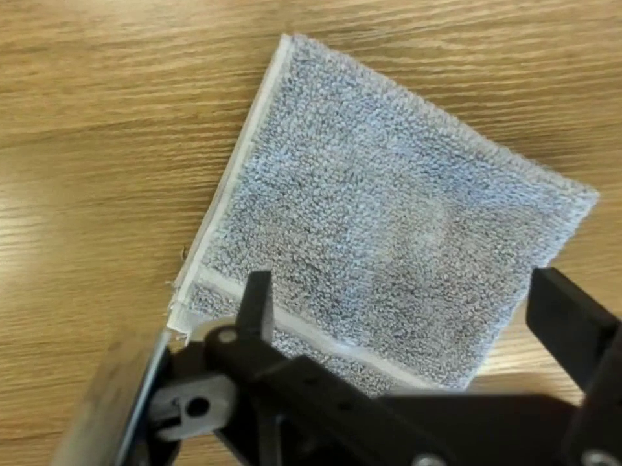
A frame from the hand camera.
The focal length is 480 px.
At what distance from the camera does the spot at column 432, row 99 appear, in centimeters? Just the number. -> 21.7
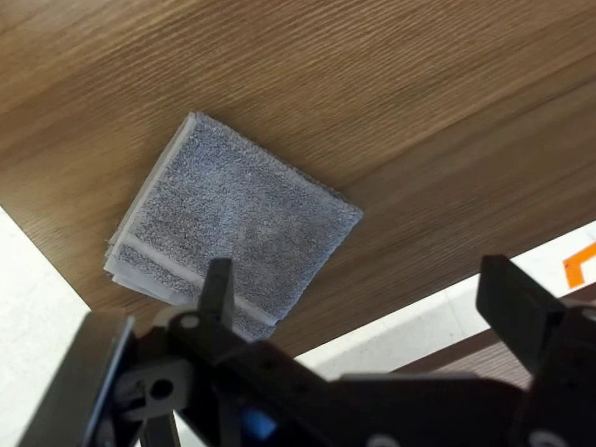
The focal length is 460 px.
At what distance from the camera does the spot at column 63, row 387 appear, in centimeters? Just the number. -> 8.8
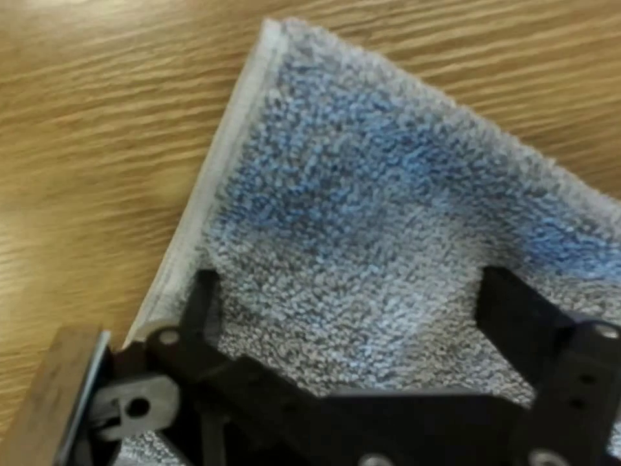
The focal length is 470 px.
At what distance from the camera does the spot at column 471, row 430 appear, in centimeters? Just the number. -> 8.8
